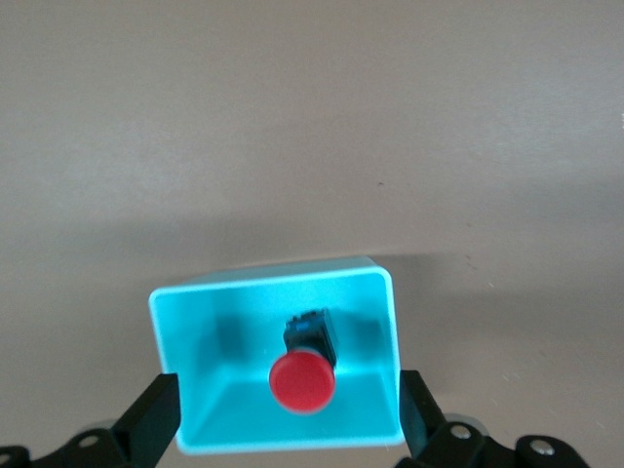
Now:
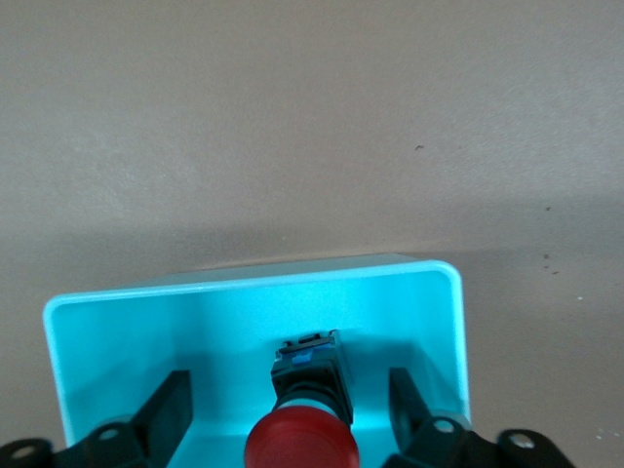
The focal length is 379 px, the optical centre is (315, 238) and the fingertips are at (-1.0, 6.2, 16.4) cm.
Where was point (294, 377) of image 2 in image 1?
[297, 338]
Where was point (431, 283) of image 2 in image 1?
[377, 281]
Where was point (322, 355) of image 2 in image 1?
[315, 325]
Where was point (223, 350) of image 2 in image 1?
[251, 323]
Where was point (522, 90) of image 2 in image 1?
[449, 145]
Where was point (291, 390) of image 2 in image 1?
[295, 346]
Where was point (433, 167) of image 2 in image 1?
[390, 197]
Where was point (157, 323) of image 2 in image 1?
[209, 304]
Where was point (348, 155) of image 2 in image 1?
[332, 189]
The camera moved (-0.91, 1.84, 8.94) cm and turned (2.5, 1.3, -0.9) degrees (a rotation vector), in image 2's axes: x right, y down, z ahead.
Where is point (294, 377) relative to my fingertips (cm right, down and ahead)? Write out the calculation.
In image 1: (297, 338)
Lens distortion: small
With the camera's turn undone = (297, 338) rotated by (-2.5, -1.3, 0.9) degrees = (286, 356)
Disparity in y = 356 - 377 = -21 px
Pixels from centre = 356 - 238 = 118 px
Depth = (focal length * move down - pixels from centre * move ahead) / disparity = (379 * 1.84 - 118 * 8.94) / (-21) = (697.36 - 1054.92) / (-21) = -357.56 / (-21) = 17.0 cm
Right of the camera = (x - centre x) * depth / focal length = (294 - 315) * 17.0 / 379 = -0.9 cm
Down from the camera = (y - centre y) * depth / focal length = (377 - 238) * 17.0 / 379 = 6.2 cm
From the fingertips = (right, down, depth) - fingertips = (-0.9, 6.2, 17.0) - (-1.0, 6.2, 16.4) = (0.1, 0.0, 0.6) cm
Between the fingers? yes
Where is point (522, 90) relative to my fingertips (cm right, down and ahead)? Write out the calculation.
In image 1: (449, 145)
Lens distortion: small
With the camera's turn undone = (449, 145) rotated by (-2.5, -1.3, 0.9) degrees = (439, 165)
Disparity in x = 439 - 522 = -83 px
Pixels from centre = 439 - 315 = 124 px
Depth = (focal length * move right - pixels from centre * move ahead) / disparity = (379 * (-0.91) - 124 * 8.94) / (-83) = (-344.89 - 1108.56) / (-83) = -1453.45 / (-83) = 17.5 cm
Right of the camera ≈ 9.6 cm
Down from the camera ≈ -7.0 cm
From the fingertips = (right, down, depth) - fingertips = (9.6, -7.0, 17.5) - (-1.0, 6.2, 16.4) = (10.6, -13.2, 1.1) cm
Between the fingers? no
